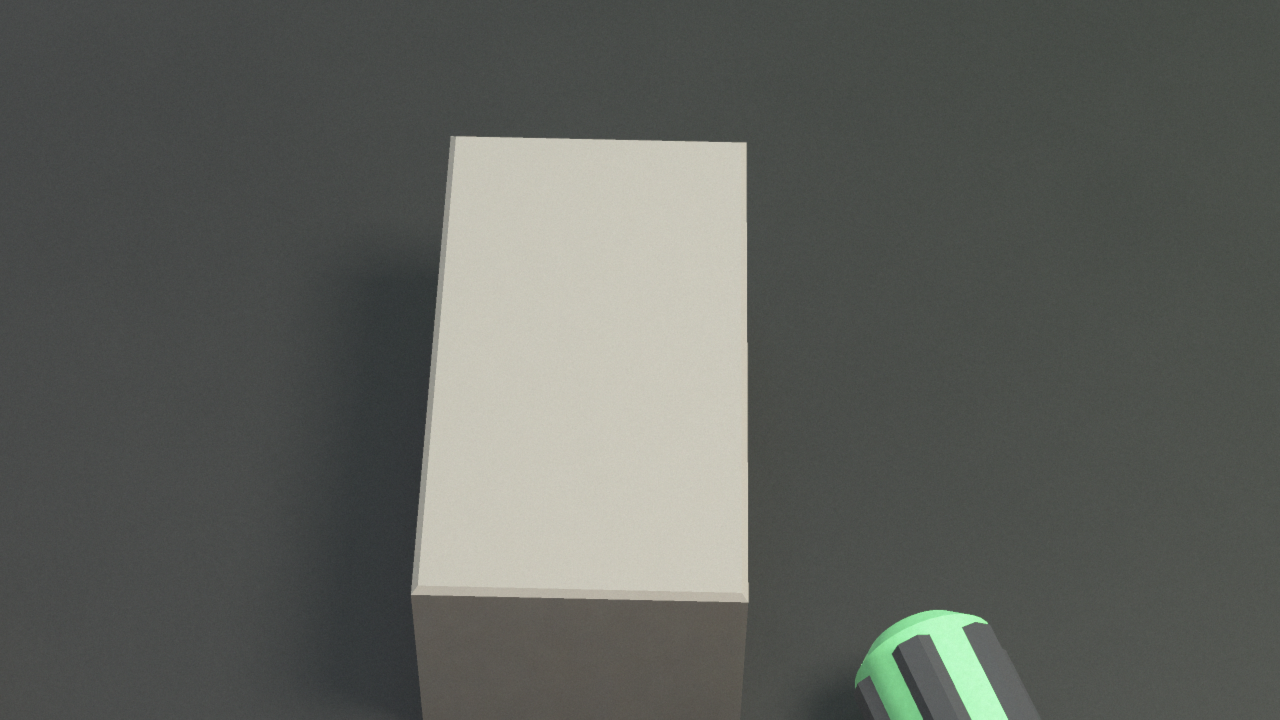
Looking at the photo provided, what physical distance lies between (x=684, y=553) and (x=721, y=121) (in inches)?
4.13

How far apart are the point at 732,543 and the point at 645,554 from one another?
0.035 feet

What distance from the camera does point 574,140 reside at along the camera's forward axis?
14.88 inches

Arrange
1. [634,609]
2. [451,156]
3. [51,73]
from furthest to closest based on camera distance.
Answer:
1. [51,73]
2. [451,156]
3. [634,609]

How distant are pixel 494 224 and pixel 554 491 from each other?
0.04 m

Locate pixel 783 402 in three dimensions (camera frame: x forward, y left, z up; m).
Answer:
(0.388, -0.020, -0.006)

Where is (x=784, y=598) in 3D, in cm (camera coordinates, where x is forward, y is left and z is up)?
(36.8, -1.9, -3.1)

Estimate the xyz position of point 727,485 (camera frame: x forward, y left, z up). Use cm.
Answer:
(34.2, -1.1, -1.5)

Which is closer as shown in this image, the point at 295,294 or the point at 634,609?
the point at 634,609

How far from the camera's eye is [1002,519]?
0.38 metres

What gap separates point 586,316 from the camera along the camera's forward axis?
358mm

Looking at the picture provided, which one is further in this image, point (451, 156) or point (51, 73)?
point (51, 73)

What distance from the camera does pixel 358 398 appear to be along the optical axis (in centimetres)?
38.8

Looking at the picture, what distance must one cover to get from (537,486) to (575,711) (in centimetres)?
3.1

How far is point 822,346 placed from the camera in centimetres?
39.5

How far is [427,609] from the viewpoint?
33.5 cm

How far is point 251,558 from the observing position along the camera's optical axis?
14.60 inches

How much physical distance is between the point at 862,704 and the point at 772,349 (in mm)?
67

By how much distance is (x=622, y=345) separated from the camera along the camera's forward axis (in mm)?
356

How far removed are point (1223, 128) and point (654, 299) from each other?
0.11 meters

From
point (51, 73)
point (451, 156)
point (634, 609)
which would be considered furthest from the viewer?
point (51, 73)

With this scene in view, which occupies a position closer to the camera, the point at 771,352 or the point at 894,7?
the point at 771,352

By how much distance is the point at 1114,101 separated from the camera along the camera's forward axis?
1.395ft
